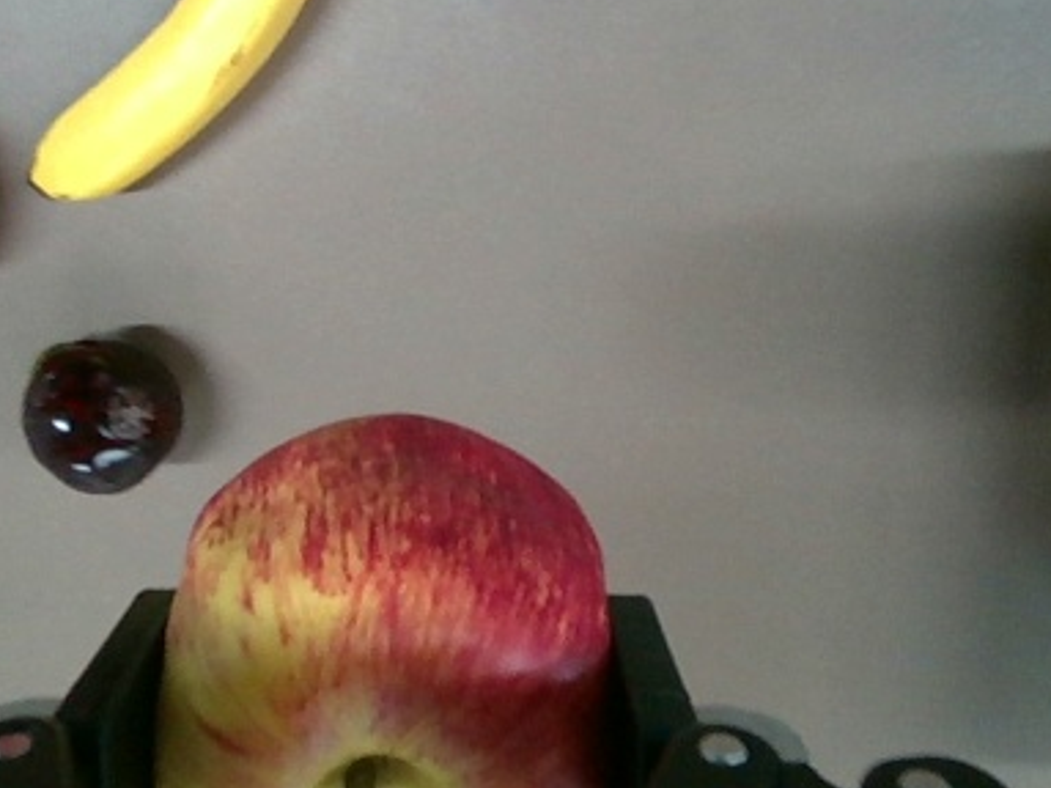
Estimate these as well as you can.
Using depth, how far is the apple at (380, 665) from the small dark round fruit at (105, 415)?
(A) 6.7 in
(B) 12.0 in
(B)
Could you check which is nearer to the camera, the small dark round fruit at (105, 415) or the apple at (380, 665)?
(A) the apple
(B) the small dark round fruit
(A)
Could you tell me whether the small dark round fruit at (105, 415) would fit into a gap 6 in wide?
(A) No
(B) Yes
(B)
